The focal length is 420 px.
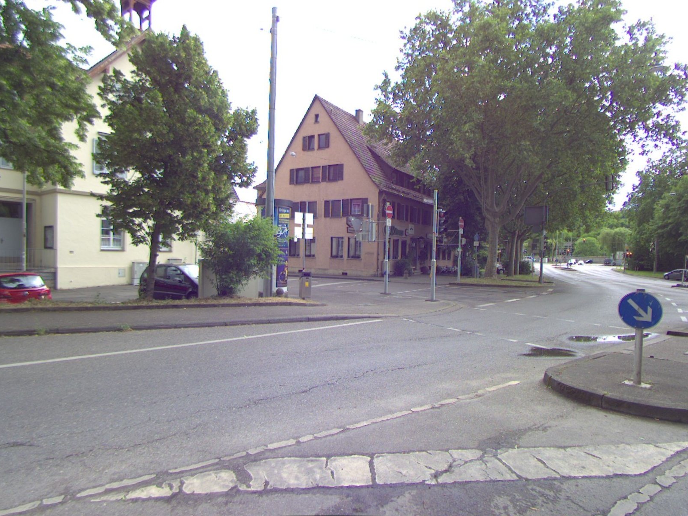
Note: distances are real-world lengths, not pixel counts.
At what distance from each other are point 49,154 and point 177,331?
814cm

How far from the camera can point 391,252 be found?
34971 millimetres

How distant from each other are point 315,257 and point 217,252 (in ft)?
78.3

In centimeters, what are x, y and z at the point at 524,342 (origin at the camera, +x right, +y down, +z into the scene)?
(335, 151, 797)

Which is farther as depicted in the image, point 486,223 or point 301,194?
point 301,194

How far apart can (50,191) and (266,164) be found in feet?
41.8

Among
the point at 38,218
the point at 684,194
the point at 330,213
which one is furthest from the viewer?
the point at 684,194

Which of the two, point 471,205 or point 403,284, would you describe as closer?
point 403,284

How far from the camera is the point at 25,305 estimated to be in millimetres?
8882

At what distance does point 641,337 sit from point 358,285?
589 inches

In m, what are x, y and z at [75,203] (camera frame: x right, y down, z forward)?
(-13.24, -2.61, 20.56)

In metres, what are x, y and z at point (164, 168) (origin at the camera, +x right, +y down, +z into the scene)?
(-4.89, -2.33, 11.38)

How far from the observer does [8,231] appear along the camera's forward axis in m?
21.2

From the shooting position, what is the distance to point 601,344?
810 centimetres

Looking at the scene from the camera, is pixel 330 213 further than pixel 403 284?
Yes

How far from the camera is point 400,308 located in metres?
12.3

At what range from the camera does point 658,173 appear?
72.3m

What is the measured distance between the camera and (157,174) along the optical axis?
11.0 m

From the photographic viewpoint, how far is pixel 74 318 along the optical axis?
801cm

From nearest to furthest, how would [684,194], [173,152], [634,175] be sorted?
[173,152] → [684,194] → [634,175]

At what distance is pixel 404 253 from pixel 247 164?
88.0 feet

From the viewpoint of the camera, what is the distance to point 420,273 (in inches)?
1332

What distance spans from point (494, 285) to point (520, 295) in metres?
6.15
